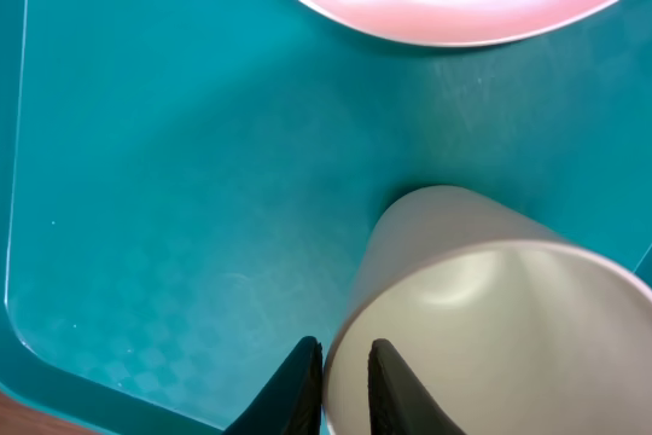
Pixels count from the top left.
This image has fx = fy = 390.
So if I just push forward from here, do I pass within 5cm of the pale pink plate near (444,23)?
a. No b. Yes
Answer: a
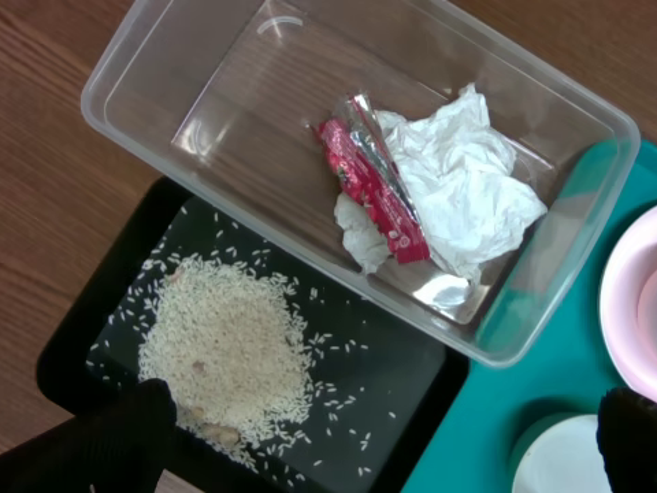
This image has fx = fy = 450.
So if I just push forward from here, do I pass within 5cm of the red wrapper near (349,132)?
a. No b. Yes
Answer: b
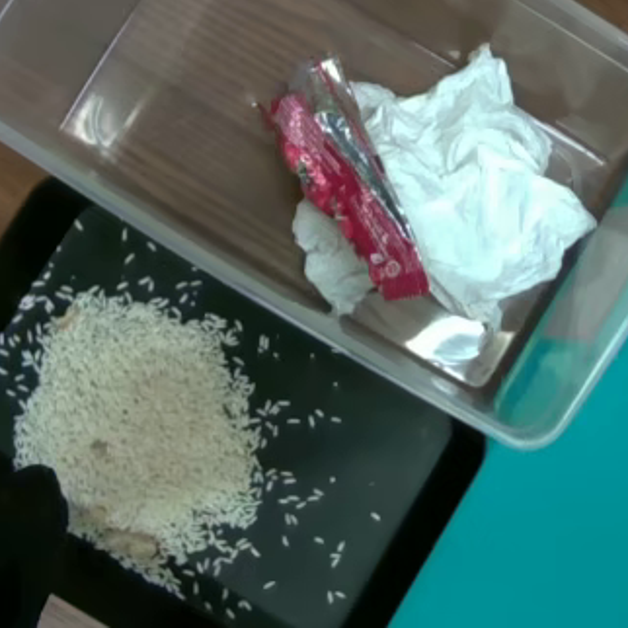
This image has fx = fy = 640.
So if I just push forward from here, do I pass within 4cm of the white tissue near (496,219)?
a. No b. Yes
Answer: a
